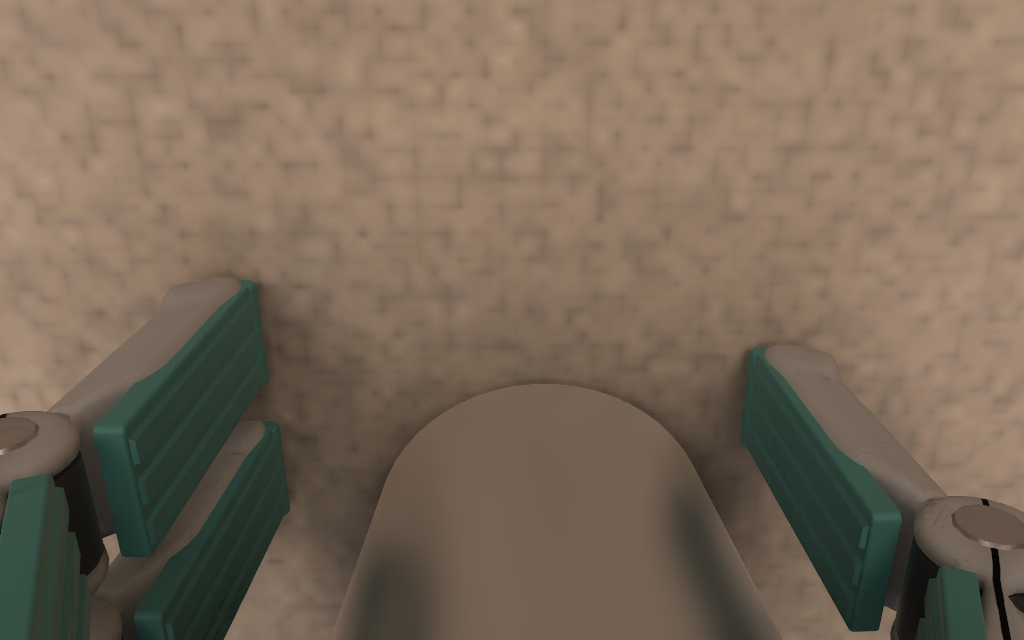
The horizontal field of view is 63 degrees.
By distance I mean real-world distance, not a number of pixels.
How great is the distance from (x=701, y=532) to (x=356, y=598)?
1.82 inches

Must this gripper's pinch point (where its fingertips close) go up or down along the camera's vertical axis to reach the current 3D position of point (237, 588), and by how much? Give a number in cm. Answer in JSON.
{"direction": "down", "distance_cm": 2.2}

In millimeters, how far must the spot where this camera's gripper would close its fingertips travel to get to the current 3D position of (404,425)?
24

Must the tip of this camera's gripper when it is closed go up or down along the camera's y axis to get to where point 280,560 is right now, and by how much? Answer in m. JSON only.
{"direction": "down", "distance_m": 0.027}

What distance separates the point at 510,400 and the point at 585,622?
0.055 m

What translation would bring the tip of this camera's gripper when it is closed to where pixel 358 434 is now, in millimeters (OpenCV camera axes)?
(-27, 2, 15)

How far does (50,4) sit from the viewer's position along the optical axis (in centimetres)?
11.9

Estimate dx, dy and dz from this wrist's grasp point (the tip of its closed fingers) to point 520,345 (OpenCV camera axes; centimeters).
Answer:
(0.2, -1.4, 0.9)

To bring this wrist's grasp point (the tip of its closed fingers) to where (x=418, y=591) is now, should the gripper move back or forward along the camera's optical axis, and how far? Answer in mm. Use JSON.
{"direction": "back", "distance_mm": 36}

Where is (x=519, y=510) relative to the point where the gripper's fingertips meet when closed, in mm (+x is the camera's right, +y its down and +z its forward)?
(1, 6, -27)

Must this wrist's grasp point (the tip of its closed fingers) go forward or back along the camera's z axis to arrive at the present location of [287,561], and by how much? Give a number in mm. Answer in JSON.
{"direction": "forward", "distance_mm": 26}

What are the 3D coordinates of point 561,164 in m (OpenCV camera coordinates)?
(0.008, -0.024, 0.129)

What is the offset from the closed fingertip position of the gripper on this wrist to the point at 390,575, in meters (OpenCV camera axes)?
(-0.015, 0.014, -0.028)

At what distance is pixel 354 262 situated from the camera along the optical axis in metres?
0.134

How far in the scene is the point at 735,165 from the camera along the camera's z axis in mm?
129

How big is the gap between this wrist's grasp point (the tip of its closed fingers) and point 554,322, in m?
0.021

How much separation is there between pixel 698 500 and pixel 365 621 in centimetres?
5.2

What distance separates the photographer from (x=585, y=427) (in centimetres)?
12.6

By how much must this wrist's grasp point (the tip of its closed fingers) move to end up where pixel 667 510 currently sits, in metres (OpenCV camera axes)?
(0.021, 0.007, -0.021)

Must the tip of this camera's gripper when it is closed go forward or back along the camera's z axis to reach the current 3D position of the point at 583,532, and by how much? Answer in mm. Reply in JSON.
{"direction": "back", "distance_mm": 32}
